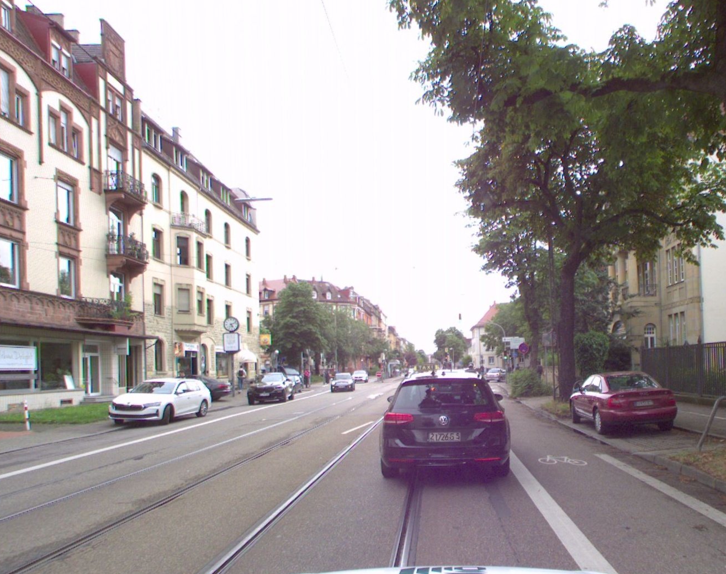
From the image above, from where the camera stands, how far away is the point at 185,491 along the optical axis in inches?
273

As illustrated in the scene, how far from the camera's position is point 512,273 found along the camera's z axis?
26452 millimetres

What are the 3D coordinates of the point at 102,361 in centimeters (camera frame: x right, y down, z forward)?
(-1354, 408, 3036)

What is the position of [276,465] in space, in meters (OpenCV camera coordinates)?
(-1.32, 2.80, 8.41)

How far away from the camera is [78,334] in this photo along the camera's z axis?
2801cm

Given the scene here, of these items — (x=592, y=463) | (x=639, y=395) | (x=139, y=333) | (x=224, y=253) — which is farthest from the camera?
(x=224, y=253)

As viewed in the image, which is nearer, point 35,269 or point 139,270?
point 35,269

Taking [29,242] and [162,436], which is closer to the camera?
[162,436]

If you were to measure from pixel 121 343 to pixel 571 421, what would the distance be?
81.5 ft

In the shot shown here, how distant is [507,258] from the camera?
1133 inches

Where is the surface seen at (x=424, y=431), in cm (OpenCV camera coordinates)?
(78, 175, 637)

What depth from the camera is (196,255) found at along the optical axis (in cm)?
4006

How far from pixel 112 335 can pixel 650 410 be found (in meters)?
27.8

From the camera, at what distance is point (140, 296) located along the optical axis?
34.1 metres

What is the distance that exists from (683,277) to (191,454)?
29.7m

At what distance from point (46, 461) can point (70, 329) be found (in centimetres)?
1752

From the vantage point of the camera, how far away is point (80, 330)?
88.3 ft

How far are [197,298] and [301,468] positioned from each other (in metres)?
32.7

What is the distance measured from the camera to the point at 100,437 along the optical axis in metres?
14.4

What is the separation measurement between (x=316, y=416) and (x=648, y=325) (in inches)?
981

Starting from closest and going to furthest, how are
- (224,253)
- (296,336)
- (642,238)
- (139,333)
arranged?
(642,238), (139,333), (224,253), (296,336)

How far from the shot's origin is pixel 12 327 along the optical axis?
24.2 metres

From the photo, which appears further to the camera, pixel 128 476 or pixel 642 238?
pixel 642 238
